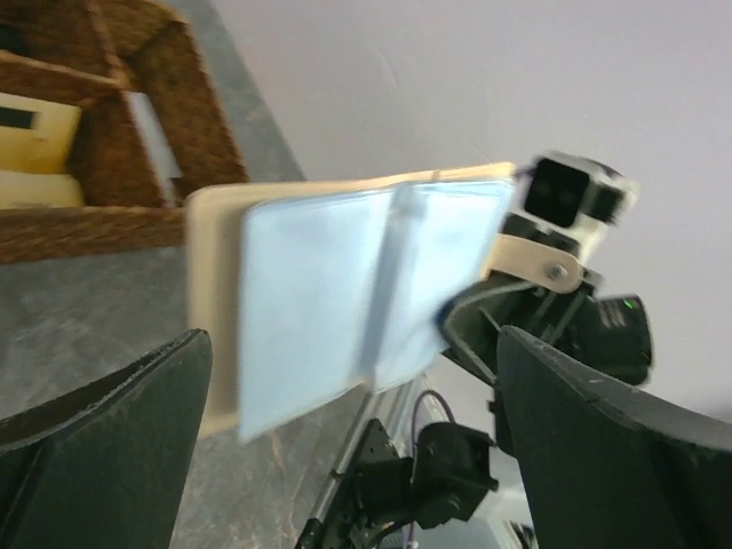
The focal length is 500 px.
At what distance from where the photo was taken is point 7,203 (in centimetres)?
30.2

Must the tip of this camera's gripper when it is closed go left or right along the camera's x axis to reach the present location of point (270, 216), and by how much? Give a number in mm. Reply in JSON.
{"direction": "left", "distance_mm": 25}

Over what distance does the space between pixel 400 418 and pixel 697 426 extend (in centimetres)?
63.6

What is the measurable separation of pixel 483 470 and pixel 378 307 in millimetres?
330

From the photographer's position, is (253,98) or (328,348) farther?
(253,98)

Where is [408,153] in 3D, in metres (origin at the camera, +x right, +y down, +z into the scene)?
(0.059, -0.168, 0.691)

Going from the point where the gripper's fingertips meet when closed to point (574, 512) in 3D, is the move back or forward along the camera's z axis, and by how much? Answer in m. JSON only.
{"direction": "back", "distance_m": 0.052}

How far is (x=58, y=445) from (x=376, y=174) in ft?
2.189

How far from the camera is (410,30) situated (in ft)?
2.079

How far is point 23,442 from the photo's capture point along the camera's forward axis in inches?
2.73

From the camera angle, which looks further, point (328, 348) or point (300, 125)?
point (300, 125)

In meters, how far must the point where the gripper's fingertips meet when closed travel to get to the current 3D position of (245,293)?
0.038

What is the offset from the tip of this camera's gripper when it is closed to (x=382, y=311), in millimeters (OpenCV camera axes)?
(11, -3, 60)

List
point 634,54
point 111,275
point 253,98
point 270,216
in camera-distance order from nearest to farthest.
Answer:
point 270,216, point 111,275, point 634,54, point 253,98

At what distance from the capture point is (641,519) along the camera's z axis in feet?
0.246

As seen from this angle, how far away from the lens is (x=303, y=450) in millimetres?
490

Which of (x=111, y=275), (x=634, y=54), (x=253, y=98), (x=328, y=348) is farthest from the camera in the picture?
(x=253, y=98)

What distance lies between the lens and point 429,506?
462mm

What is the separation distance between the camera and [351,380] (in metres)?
0.221

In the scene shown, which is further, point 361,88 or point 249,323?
point 361,88

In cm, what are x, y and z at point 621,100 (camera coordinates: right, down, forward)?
(30.7, -21.0, 59.5)

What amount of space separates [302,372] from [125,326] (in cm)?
22.6

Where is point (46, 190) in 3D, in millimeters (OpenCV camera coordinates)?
(-216, -57, 328)

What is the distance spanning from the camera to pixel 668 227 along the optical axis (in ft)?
2.076

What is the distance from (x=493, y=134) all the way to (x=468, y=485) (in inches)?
17.02

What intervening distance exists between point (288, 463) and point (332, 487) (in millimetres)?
69

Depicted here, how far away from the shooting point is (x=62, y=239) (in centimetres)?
30.2
